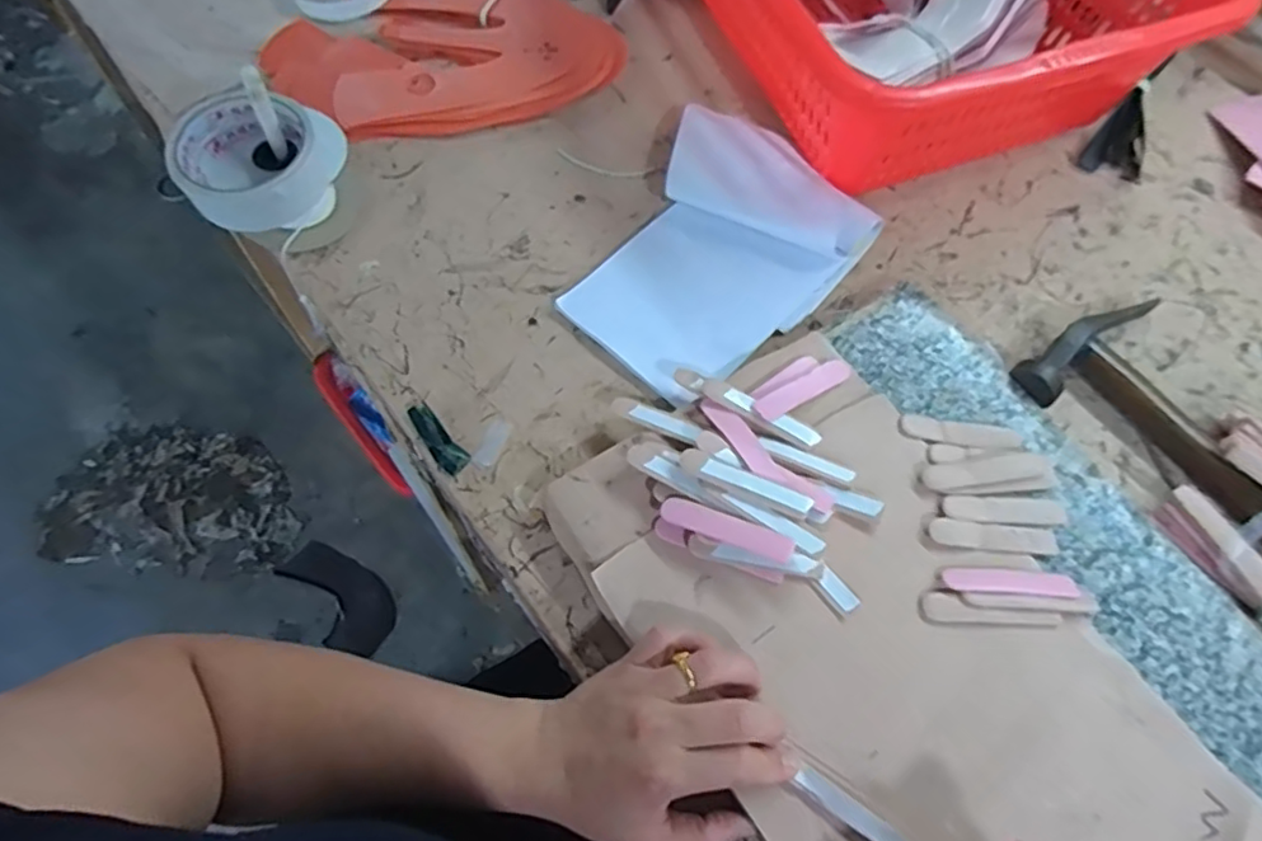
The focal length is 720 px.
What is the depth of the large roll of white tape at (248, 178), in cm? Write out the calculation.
Edges: (164, 158), (347, 158)
True size ≈ 12.0 cm
Size in the image = 347 - 164 = 183 px
Depth = focal length · true size / size in the image = 720 · 12.0 / 183 = 47.2 cm
